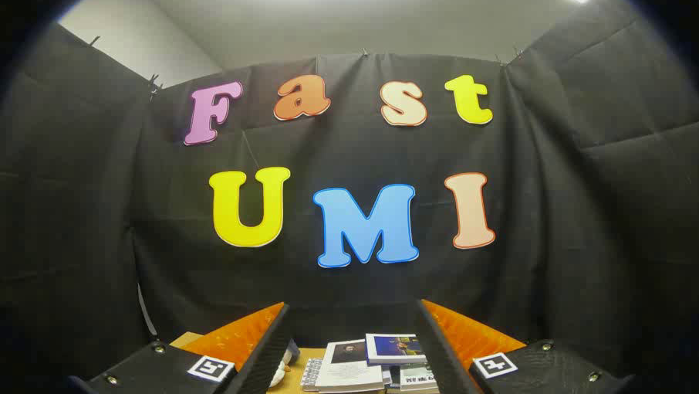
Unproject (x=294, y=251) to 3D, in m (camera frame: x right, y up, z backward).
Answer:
(-0.190, -0.213, -0.838)

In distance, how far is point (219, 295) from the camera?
830mm

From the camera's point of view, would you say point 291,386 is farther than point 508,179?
No

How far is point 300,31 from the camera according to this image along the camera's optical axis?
2.115 meters

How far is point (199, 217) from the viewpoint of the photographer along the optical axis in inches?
35.03

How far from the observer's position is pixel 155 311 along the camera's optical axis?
827mm

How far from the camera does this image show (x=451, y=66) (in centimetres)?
96.5

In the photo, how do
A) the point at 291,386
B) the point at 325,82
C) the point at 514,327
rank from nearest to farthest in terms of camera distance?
the point at 291,386, the point at 514,327, the point at 325,82

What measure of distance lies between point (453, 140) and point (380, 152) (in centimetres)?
28.9

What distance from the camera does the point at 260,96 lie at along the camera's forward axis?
39.05 inches

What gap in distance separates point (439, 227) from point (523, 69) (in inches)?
35.90

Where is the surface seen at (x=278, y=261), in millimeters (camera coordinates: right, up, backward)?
(-251, -257, -836)

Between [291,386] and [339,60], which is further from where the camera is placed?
[339,60]

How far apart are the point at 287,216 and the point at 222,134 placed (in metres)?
0.523

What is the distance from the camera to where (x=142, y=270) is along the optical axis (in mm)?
871

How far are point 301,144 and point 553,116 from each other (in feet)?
3.246

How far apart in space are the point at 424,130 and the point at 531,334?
1.039m

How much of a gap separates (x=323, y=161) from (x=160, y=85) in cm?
141.3

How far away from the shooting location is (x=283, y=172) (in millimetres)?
891

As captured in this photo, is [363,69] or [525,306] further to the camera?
[363,69]

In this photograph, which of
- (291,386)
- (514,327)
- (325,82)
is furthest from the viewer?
(325,82)

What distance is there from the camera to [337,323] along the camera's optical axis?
779 mm

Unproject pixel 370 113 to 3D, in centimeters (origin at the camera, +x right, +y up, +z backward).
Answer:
(8.1, 36.6, -92.4)
